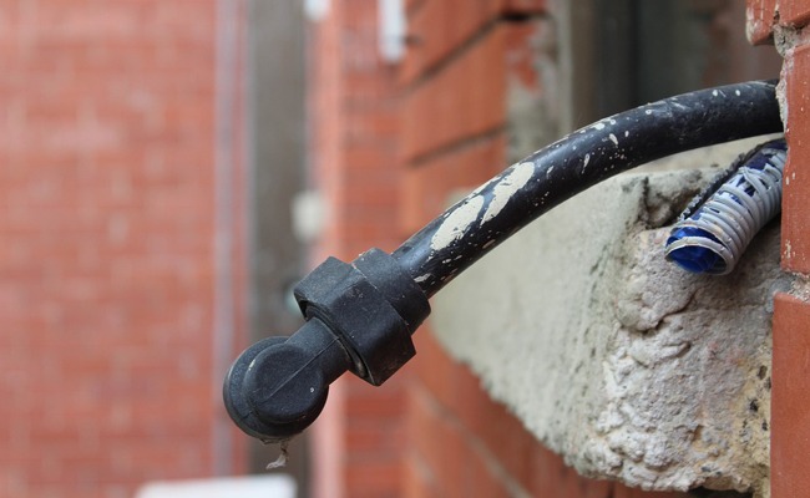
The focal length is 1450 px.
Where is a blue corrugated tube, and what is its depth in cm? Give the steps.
Position in the image: (729, 213)
Edge pixels: (683, 268), (786, 146)
Apparent size = √((786 − 683)² + (268 − 146)²) = 160 px
Actual size ≈ 9.5 cm
Distance from the camera = focal length × actual size / apparent size = 1450 × 9.5 / 160 = 86.1 cm
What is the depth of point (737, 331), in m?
0.904
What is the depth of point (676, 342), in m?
0.907
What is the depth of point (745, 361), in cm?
90.3
